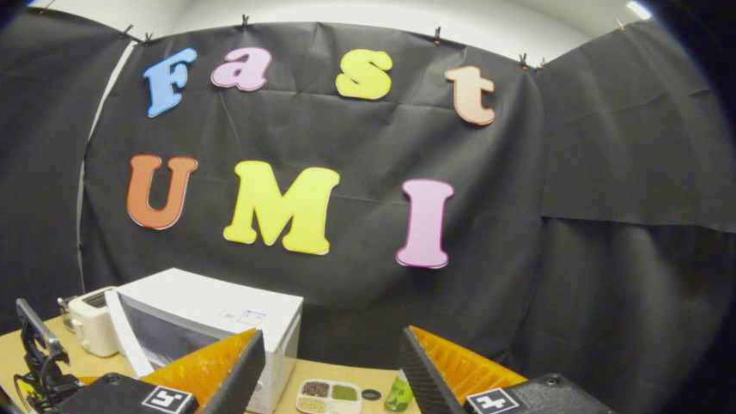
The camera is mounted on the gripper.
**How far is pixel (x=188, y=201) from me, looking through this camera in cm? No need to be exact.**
80

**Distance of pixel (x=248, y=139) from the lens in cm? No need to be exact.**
87

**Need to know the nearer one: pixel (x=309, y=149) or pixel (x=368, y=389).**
pixel (x=368, y=389)

